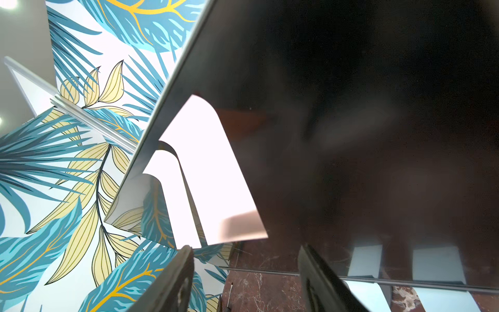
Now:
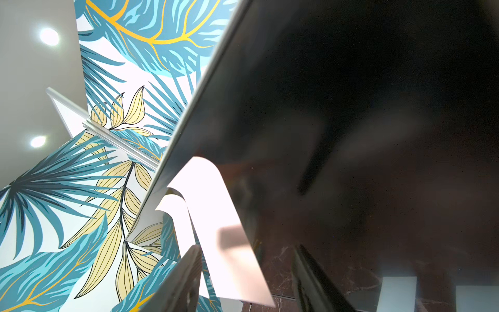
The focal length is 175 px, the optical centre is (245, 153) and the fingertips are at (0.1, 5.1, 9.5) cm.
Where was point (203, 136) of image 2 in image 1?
[205, 72]
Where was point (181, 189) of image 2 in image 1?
[175, 143]
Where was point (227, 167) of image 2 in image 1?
[226, 114]
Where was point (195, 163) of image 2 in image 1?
[193, 104]
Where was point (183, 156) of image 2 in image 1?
[180, 97]
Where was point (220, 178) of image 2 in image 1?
[219, 123]
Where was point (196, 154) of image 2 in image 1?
[194, 92]
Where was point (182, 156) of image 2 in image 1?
[179, 98]
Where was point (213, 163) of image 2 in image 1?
[212, 106]
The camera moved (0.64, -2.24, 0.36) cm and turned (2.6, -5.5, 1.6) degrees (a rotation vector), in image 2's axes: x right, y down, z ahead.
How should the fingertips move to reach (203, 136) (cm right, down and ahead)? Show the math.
Match in image 1: (205, 72)
Lens distortion: small, but non-square pixels can throw off triangulation
Depth ≈ 7.5 cm
Right of the camera = (x - centre x) * depth / focal length = (203 - 245) * 7.5 / 175 = -1.8 cm
Down from the camera = (y - centre y) * depth / focal length = (136 - 153) * 7.5 / 175 = -0.7 cm
From the fingertips = (right, down, depth) - fingertips = (-1.8, -0.7, 7.5) - (0.1, 5.1, 9.5) = (-1.9, -5.8, -2.0) cm
Between the fingers? no
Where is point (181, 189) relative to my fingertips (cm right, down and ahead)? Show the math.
Match in image 1: (175, 143)
Lens distortion: small
Without the rotation = (175, 143) rotated by (-2.6, 5.5, -1.6) degrees = (194, 153)
Shift in y = 153 - 189 = -36 px
Pixels from centre = 153 - 153 = 0 px
Depth = (focal length * move down - pixels from centre * move ahead) / shift = (175 * (-2.24) - 0 * 0.36) / (-36) = (-392 - 0) / (-36) = -392 / (-36) = 10.9 cm
Right of the camera = (x - centre x) * depth / focal length = (181 - 245) * 10.9 / 175 = -4.0 cm
Down from the camera = (y - centre y) * depth / focal length = (189 - 153) * 10.9 / 175 = 2.2 cm
From the fingertips = (right, down, depth) - fingertips = (-4.0, 2.2, 10.9) - (0.1, 5.1, 9.5) = (-4.1, -2.9, 1.4) cm
Between the fingers? no
